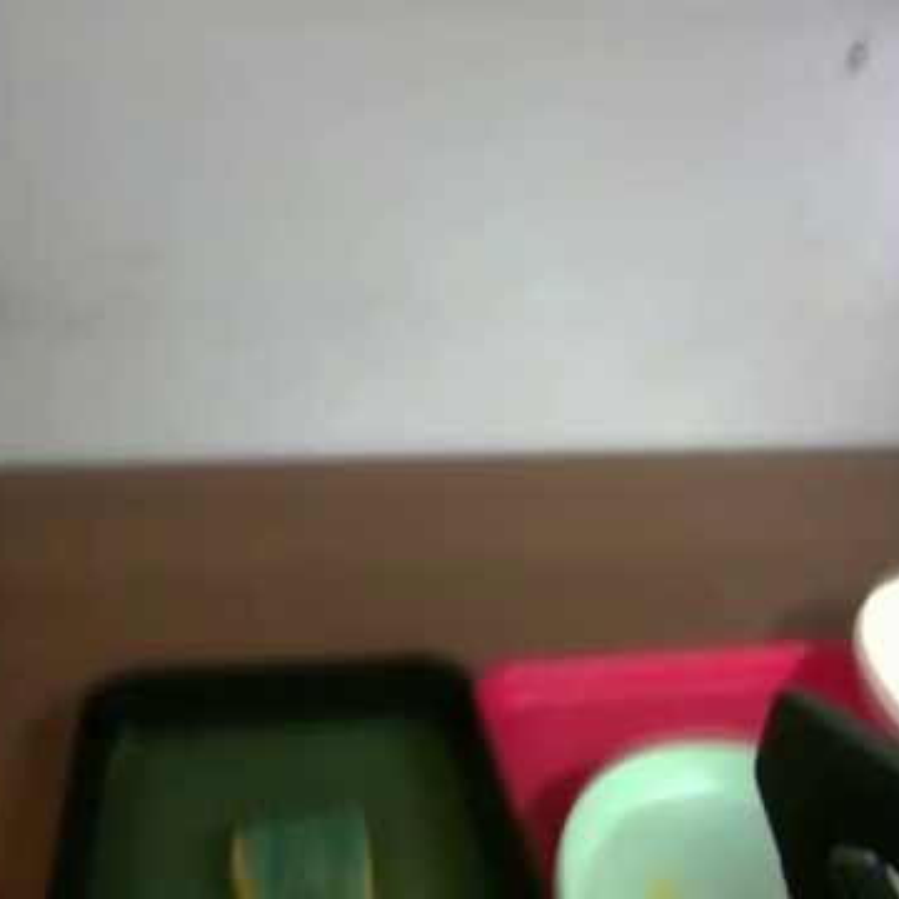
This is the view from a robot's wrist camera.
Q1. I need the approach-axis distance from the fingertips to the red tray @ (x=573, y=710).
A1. 26.3 centimeters.

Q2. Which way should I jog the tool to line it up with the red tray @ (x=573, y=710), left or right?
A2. Right.

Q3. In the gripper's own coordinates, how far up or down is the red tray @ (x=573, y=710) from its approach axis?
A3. Down by 24.9 centimeters.

